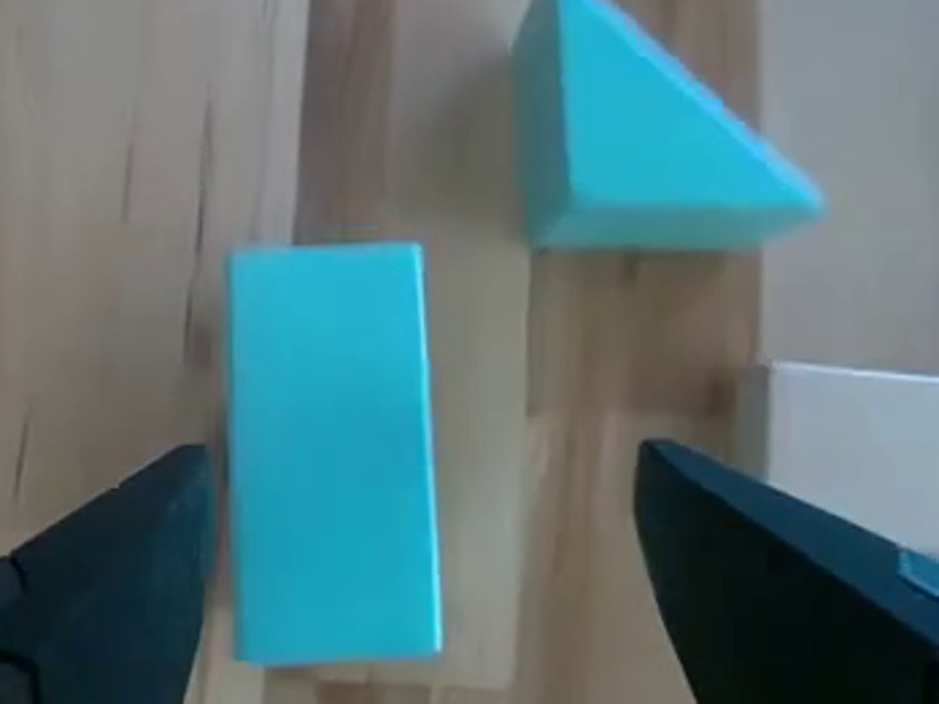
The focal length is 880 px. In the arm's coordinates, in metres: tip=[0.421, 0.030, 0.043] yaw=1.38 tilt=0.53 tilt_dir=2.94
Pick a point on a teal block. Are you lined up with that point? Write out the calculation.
Teal block: pixel (330, 470)
Where the gripper would land: (424, 476)
Error right in the image ≈ -0.013 m
Error up in the image ≈ 0.000 m
Image right, in the arm's axes = (cos(yaw), sin(yaw)) = (cos(1.38), sin(1.38)) = (0.190, 0.982)
Image up, in the arm's axes = (-sin(yaw), cos(yaw)) = (-0.982, 0.190)
Move = error right × image right + error up × image up = -0.013 × (0.190, 0.982) + 0.000 × (-0.982, 0.190) = (-0.002, -0.013) m
Goal = tip + move = (0.421, 0.030) + (-0.002, -0.013) = (0.419, 0.017) m
Length of the move = √((-0.002)² + (-0.013)²) = 0.013 m
Lined up (within 0.02 m)? 0.013 < 0.02, so yes
